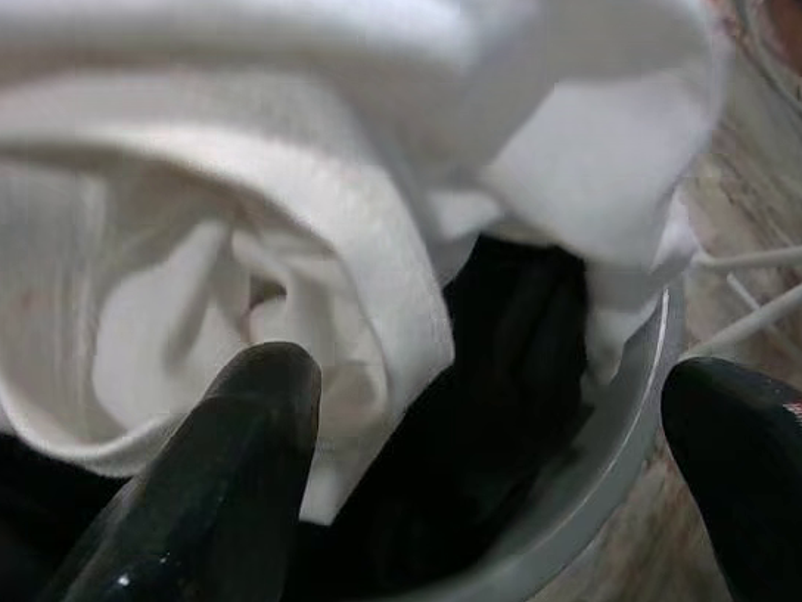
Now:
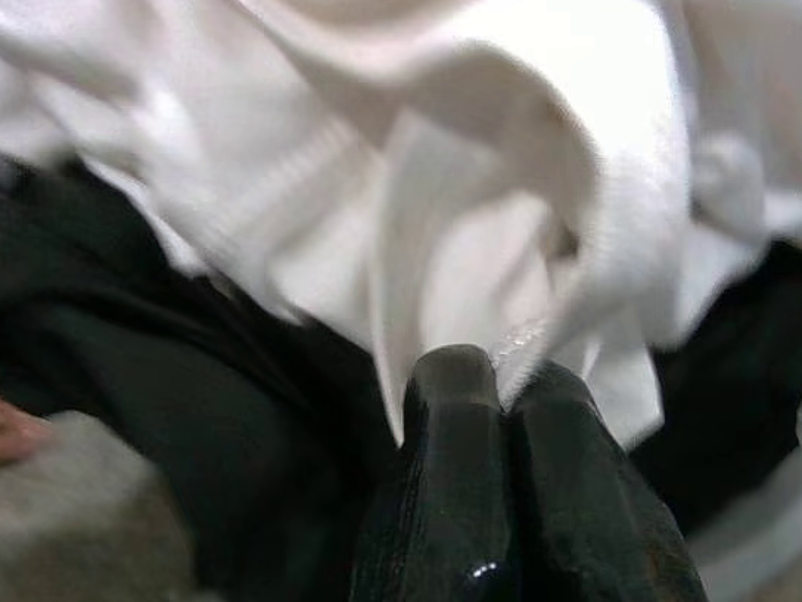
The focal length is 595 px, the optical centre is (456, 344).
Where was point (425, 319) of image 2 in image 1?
[121, 393]
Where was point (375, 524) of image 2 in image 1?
on the gripper
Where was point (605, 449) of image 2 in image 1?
on the gripper
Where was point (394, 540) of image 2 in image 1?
on the gripper
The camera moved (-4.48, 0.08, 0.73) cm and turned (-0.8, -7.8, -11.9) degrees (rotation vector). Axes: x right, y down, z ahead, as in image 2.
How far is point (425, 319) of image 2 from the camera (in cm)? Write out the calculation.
Same point in image 1: (121, 393)
Lens distortion: small
Corrected for the turn = (121, 393) rotated by (0.8, 7.8, 11.9) degrees = (218, 324)
Parallax in x = 218 - 425 = -207 px
Pixels from centre = 218 - 456 = -238 px
Depth = (focal length * move right - pixels from centre * move ahead) / parallax = (595 * (-4.48) - (-238) * 0.73) / (-207) = (-2665.6 - (-173.74)) / (-207) = -2491.86 / (-207) = 12.0 cm
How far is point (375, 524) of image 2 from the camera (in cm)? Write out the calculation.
Same point in image 1: it moves with the camera, so can't triangulate
Depth: about 6.2 cm
